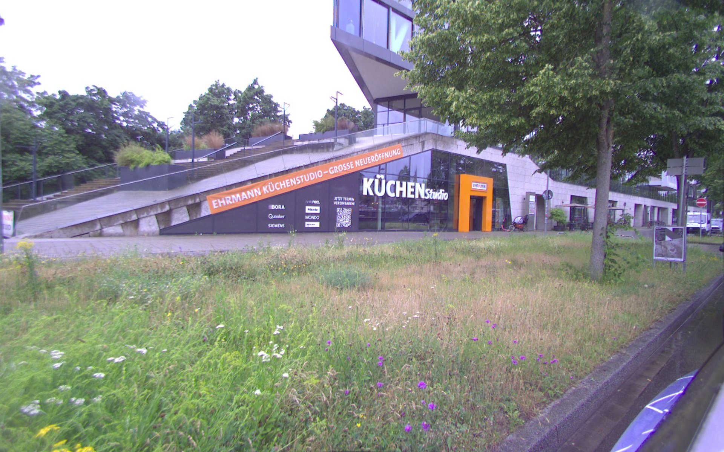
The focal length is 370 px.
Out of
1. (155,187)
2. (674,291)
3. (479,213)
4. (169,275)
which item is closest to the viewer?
(169,275)

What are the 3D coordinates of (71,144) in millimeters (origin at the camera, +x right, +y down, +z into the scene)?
(-25201, -6601, 33082)

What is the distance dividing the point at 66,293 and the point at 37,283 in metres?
0.34

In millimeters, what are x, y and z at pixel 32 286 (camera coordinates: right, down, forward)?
(-4013, 779, 4633)

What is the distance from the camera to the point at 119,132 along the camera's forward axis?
123 feet

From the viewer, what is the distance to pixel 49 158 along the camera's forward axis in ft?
104

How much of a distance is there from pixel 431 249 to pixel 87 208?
12686 mm

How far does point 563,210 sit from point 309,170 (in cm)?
2814

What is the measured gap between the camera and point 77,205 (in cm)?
1374

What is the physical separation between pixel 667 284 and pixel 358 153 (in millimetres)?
15927

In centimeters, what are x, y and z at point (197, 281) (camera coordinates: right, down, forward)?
(-212, 76, 496)

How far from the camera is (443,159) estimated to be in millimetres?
44384

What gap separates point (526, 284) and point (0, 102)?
9.75 meters

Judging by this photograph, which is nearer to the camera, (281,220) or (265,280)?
(265,280)

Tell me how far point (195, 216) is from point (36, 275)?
454 inches

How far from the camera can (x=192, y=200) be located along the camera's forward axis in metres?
15.8

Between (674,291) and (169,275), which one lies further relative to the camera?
(674,291)

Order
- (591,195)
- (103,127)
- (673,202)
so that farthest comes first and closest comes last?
(673,202)
(591,195)
(103,127)

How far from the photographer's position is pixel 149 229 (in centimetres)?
1486

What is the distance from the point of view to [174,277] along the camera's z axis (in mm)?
5502

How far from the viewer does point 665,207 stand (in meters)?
78.0

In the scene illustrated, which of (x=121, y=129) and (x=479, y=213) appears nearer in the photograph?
(x=479, y=213)

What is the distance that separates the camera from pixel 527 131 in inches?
403
